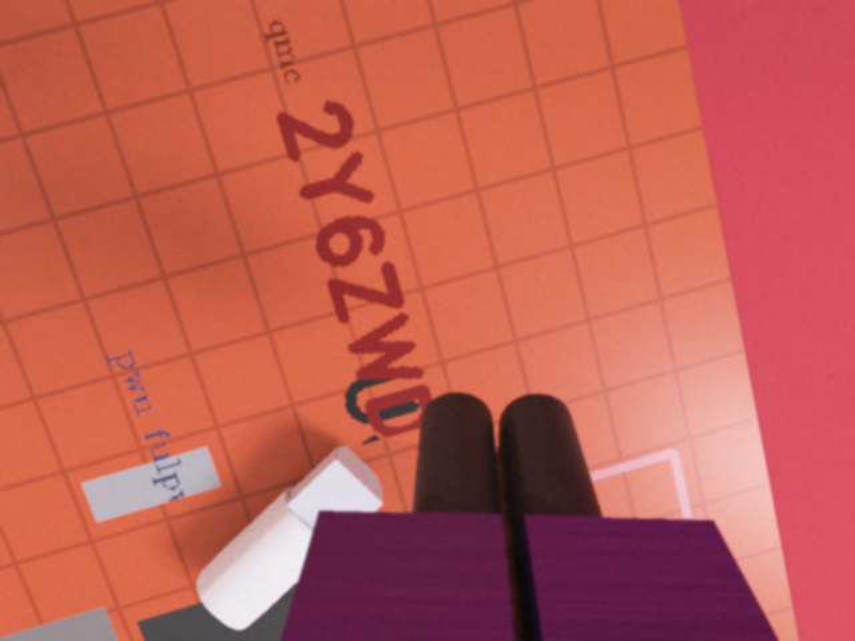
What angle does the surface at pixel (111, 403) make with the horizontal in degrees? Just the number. 0
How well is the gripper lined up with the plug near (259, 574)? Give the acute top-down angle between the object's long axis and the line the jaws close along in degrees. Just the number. 44
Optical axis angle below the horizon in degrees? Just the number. 80
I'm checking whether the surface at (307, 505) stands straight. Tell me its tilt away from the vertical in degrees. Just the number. 90
